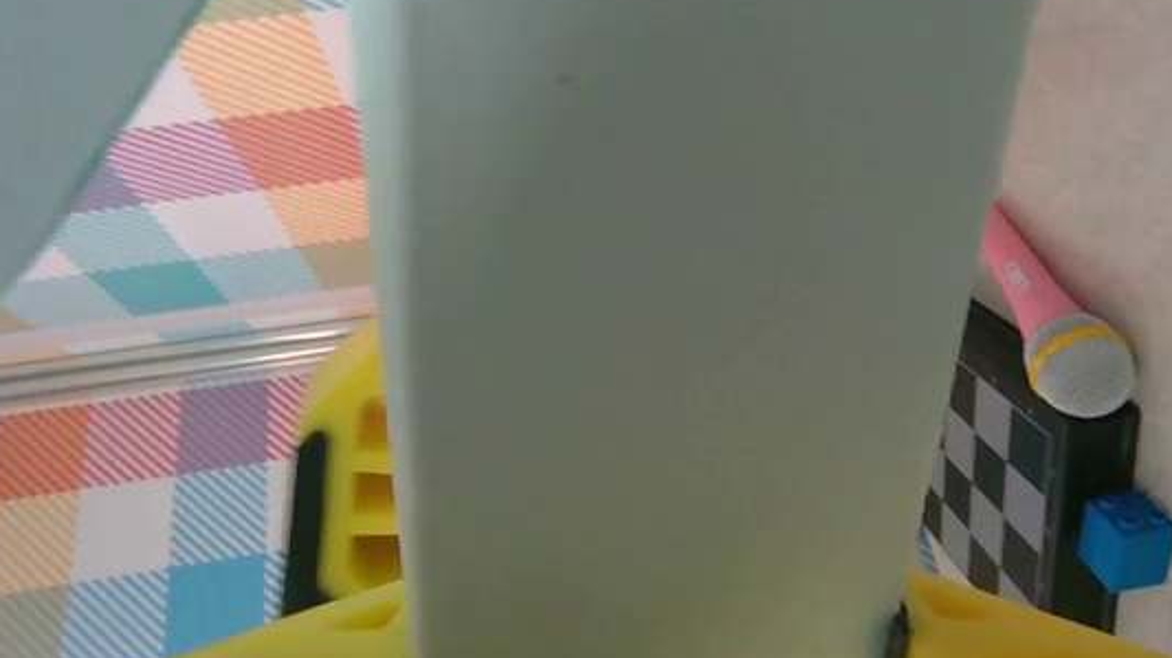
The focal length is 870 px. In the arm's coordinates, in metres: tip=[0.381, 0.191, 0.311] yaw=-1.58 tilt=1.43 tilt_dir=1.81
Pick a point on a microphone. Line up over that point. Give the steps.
Microphone: pixel (1078, 359)
Where the gripper would land: right of the picture
Offset right in the picture ≈ -0.236 m
Offset up in the picture ≈ -0.239 m
Picture right, in the arm's axes = (cos(yaw), sin(yaw)) = (cos(-1.58), sin(-1.58)) = (-0.009, -1.000)
Picture up, in the arm's axes = (-sin(yaw), cos(yaw)) = (1.000, -0.009)
Move = offset right * picture right + offset up * picture up = -0.236 * (-0.009, -1.000) + (-0.239) * (1.000, -0.009) = (-0.237, 0.238) m
New position = tip + move = (0.381, 0.191) + (-0.237, 0.238) = (0.144, 0.429) m
Distance to move = sqrt((-0.237)^2 + 0.238^2) = 0.336 m
Lined up before the move (within 0.02 m)? 0.336 >= 0.02, so no
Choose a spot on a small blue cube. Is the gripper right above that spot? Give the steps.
Small blue cube: pixel (1126, 531)
Where the gripper would land: right of the picture
Offset right in the picture ≈ -0.169 m
Offset up in the picture ≈ -0.301 m
Picture right, in the arm's axes = (cos(yaw), sin(yaw)) = (cos(-1.58), sin(-1.58)) = (-0.009, -1.000)
Picture up, in the arm's axes = (-sin(yaw), cos(yaw)) = (1.000, -0.009)
Move = offset right * picture right + offset up * picture up = -0.169 * (-0.009, -1.000) + (-0.301) * (1.000, -0.009) = (-0.299, 0.172) m
New position = tip + move = (0.381, 0.191) + (-0.299, 0.172) = (0.082, 0.363) m
Distance to move = sqrt((-0.299)^2 + 0.172^2) = 0.345 m
Lined up (within 0.02 m)? 0.345 >= 0.02, so no
